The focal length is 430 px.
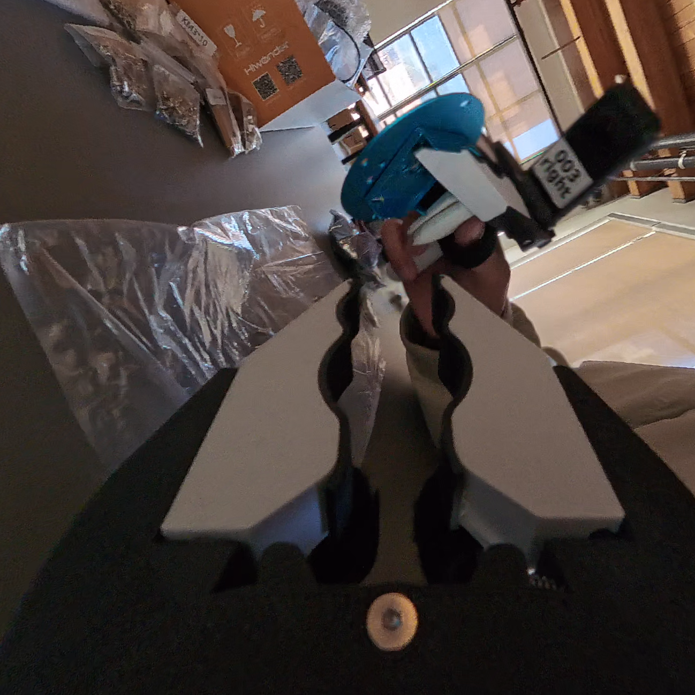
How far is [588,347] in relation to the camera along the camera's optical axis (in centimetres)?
301.2

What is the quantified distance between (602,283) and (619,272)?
0.627ft

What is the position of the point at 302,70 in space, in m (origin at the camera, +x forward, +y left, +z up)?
(0.345, 0.033, 0.229)

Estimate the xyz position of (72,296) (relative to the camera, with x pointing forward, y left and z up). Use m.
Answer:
(0.133, 0.076, 0.016)

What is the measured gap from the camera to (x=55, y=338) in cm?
12.7

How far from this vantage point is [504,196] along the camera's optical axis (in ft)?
0.705

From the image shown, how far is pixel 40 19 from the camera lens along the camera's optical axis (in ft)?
0.649

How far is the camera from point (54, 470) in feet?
0.416

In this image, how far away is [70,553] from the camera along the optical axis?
68mm

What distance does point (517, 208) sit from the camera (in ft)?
0.738

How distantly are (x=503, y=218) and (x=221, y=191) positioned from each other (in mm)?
176

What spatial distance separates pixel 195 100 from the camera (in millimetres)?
277

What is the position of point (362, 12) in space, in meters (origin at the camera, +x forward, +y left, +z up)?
(0.546, -0.025, 0.450)

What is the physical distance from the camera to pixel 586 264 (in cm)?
427.2
